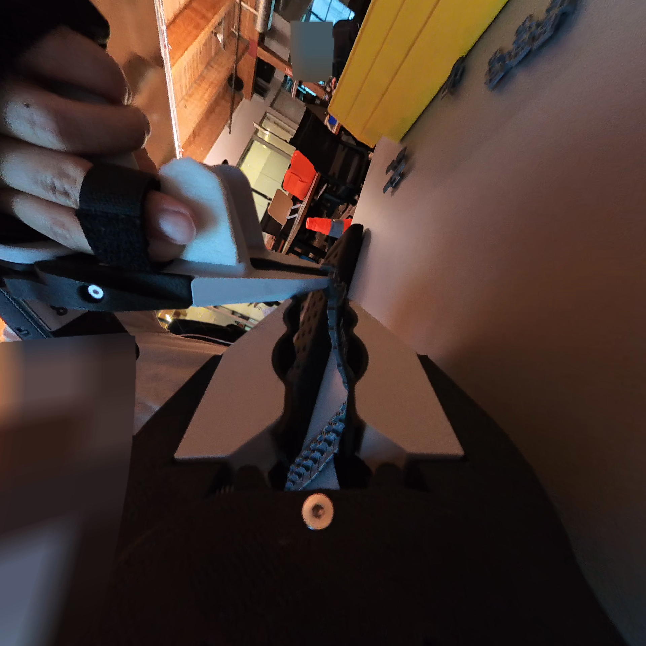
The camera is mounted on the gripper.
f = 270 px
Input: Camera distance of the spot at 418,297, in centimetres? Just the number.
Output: 17.7
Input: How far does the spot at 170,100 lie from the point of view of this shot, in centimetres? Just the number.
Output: 317.2
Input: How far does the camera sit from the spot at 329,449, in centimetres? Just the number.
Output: 19.2
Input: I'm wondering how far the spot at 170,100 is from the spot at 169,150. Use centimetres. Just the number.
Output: 86.9
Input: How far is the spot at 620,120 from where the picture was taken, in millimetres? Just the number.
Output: 100
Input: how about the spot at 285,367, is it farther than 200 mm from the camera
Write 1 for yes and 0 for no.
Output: 0
